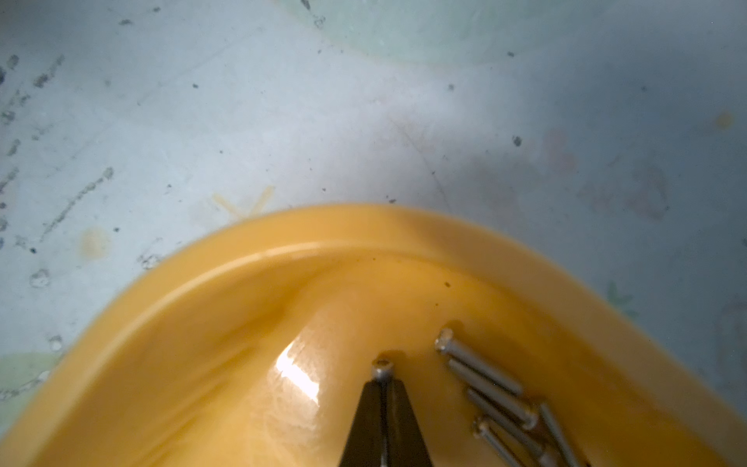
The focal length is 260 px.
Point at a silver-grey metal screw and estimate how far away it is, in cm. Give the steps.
Position in the image: (449, 347)
Edges: (438, 335), (514, 394)
Apparent size = √((514 − 438)² + (394 − 335)²) = 96 px
Actual size ≈ 3.4 cm
Distance = focal length × actual size ÷ apparent size = 260 × 3.4 ÷ 96 = 9.2 cm
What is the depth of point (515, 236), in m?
0.10
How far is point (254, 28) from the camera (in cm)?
10.1
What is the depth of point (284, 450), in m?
0.10
